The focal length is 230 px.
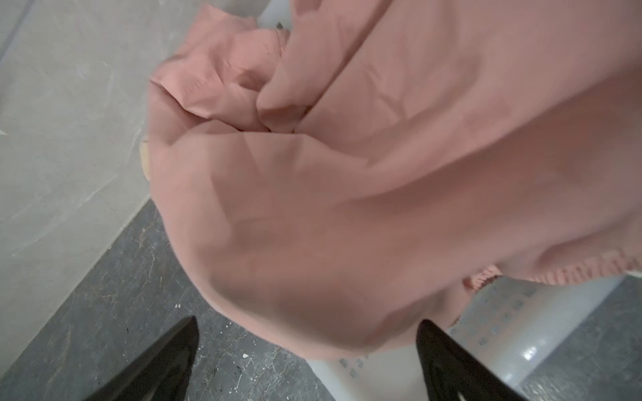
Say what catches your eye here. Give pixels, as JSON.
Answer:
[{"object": "pink fabric", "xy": [347, 208]}]

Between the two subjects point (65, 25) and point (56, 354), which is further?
point (56, 354)

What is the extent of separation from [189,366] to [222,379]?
29.1cm

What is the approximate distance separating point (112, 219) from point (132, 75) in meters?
0.282

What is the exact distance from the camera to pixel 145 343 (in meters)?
0.380

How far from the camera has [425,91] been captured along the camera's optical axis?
0.445 feet

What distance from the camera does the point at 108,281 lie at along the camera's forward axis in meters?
0.446

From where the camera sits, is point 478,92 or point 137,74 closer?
point 478,92

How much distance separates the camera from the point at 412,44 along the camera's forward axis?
0.136m

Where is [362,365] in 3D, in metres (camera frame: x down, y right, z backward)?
(0.116, 0.039, -0.168)

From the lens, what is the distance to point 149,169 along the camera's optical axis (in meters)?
0.175

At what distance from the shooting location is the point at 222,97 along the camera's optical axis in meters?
0.196

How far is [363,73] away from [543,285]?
6.78 inches

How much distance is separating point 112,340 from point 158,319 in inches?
4.96

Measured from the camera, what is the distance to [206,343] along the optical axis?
1.093ft

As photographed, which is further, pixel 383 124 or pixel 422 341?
pixel 383 124

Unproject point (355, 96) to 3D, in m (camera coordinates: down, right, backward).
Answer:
(-0.066, 0.030, -0.153)

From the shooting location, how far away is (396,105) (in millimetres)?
144
